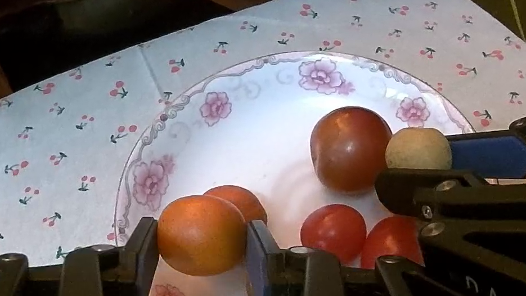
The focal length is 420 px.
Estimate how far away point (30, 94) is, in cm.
31.5
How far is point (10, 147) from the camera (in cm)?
28.1
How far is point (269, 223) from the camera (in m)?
0.203
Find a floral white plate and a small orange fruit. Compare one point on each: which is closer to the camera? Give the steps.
Floral white plate: at (255, 128), depth ≈ 24.0 cm
Small orange fruit: at (201, 234), depth ≈ 14.1 cm
Comparison: 14.1 < 24.0
Closer: small orange fruit
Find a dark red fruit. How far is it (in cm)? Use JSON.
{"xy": [349, 146], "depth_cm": 18.3}
